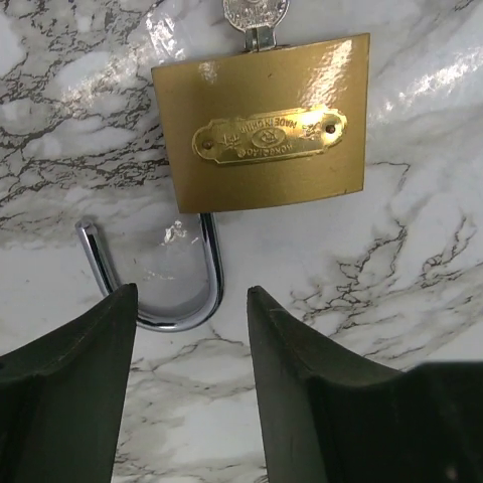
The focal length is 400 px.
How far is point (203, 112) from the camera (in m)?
0.124
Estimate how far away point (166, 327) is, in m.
0.185
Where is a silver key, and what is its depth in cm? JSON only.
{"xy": [256, 17], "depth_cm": 11.8}
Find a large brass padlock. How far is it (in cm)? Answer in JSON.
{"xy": [264, 125], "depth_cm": 12.4}
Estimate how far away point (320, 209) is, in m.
0.157
